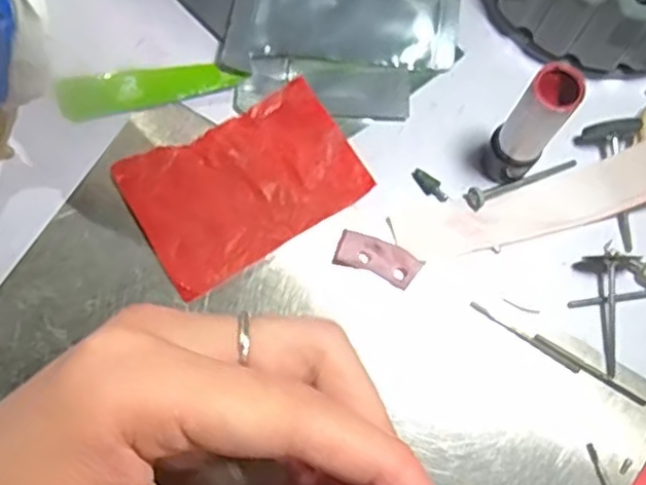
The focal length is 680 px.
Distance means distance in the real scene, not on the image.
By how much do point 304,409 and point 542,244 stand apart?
136mm

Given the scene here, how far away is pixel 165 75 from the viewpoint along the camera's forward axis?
10.45 inches

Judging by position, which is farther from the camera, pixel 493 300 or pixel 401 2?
pixel 401 2

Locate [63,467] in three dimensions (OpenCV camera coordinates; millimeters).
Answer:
(-56, 48, 145)

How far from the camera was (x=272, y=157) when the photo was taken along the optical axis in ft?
0.85

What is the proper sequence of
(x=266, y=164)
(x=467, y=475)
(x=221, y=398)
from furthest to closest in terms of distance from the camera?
1. (x=266, y=164)
2. (x=467, y=475)
3. (x=221, y=398)

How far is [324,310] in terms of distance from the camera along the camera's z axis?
24.6cm

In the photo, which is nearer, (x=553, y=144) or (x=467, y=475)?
(x=467, y=475)

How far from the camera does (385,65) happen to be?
0.27 meters

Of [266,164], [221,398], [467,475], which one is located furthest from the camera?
[266,164]

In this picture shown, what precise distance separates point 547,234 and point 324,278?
8.6 cm

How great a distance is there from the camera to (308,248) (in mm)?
250

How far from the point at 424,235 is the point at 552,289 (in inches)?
2.01

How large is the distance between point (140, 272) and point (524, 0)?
6.91 inches

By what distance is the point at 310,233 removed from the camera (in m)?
0.25

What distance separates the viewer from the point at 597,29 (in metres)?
0.25

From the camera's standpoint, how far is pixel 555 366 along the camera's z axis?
24.1 cm

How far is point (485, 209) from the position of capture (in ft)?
0.83

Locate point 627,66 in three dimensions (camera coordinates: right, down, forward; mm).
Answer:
(119, -69, 265)

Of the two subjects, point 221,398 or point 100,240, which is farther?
point 100,240

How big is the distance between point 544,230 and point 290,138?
0.336 feet

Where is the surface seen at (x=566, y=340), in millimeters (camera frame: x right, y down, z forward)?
(88, 35, 243)

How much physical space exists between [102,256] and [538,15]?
0.609 ft
